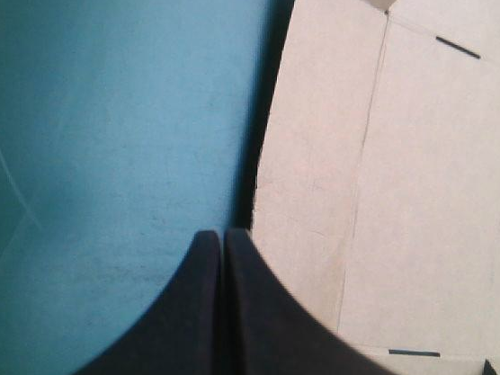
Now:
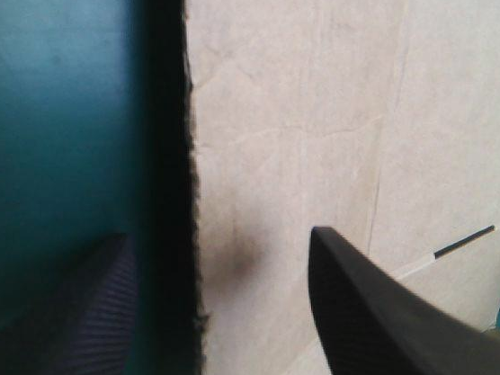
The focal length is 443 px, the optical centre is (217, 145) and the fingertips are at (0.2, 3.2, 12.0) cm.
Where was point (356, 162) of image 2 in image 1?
[326, 252]
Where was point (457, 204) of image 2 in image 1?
[403, 320]
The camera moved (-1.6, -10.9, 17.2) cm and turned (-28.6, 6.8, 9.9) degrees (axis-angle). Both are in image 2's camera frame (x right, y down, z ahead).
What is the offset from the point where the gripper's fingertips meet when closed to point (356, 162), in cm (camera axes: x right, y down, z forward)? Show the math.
Match in image 1: (326, 252)
Lens distortion: small
With the camera's turn undone = (326, 252) rotated by (28.6, -6.8, -9.9) degrees = (269, 11)
Disparity in y = 11 - 162 = -151 px
Pixels from centre = 11 - 145 = -134 px
Depth = (focal length * move down - pixels from centre * move ahead) / disparity = (443 * (-10.9) - (-134) * 17.2) / (-151) = (-4828.7 - (-2304.8)) / (-151) = -2523.9 / (-151) = 16.7 cm
Right of the camera = (x - centre x) * depth / focal length = (356 - 217) * 16.7 / 443 = 5.2 cm
Down from the camera = (y - centre y) * depth / focal length = (162 - 145) * 16.7 / 443 = 0.6 cm
From the fingertips = (right, down, depth) - fingertips = (5.2, 0.6, 16.7) - (0.2, 3.2, 12.0) = (5.0, -2.6, 4.7) cm
Is that point where the fingertips would close? no
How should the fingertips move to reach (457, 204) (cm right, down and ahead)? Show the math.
Match in image 1: (403, 320)
Lens distortion: small
With the camera's turn undone = (403, 320) rotated by (28.6, -6.8, -9.9) degrees = (342, 62)
Disparity in y = 62 - 204 = -142 px
Pixels from centre = 62 - 145 = -83 px
Depth = (focal length * move down - pixels from centre * move ahead) / disparity = (443 * (-10.9) - (-83) * 17.2) / (-142) = (-4828.7 - (-1427.6)) / (-142) = -3401.1 / (-142) = 24.0 cm
Right of the camera ~ 12.8 cm
Down from the camera ~ 3.1 cm
From the fingertips = (right, down, depth) - fingertips = (12.8, 3.1, 24.0) - (0.2, 3.2, 12.0) = (12.6, -0.1, 12.0) cm
Is that point where the fingertips would close? no
